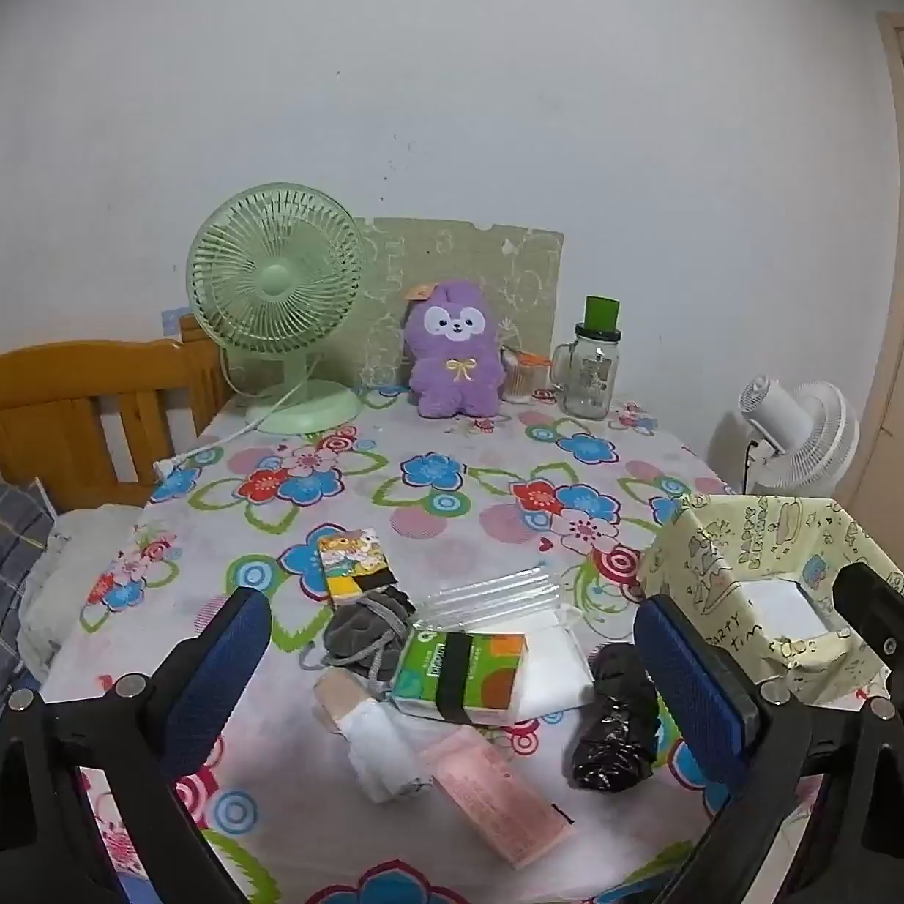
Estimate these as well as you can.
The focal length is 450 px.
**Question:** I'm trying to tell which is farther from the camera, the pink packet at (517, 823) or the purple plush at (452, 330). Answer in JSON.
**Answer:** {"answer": "purple plush"}

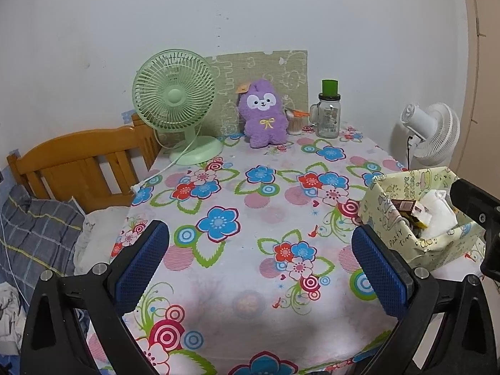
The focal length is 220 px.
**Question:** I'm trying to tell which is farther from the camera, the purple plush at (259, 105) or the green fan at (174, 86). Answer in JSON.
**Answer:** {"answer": "purple plush"}

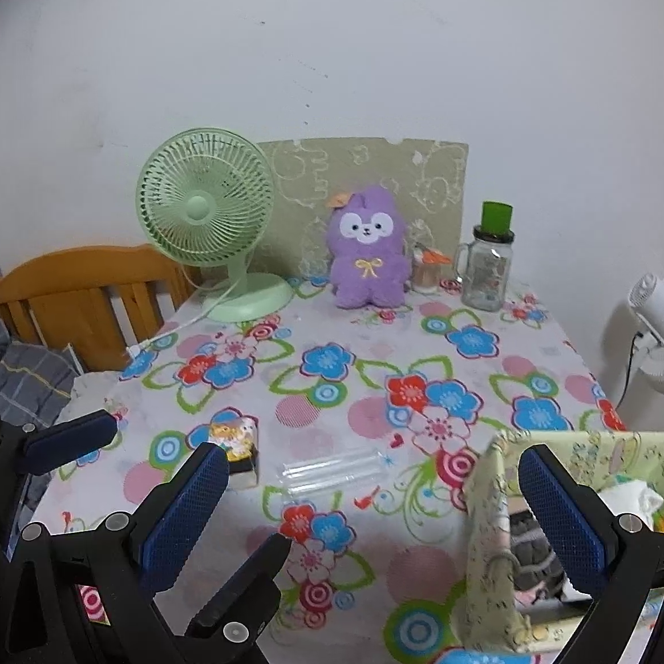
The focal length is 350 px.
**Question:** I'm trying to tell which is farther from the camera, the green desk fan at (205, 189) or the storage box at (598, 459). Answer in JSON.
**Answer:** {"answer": "green desk fan"}

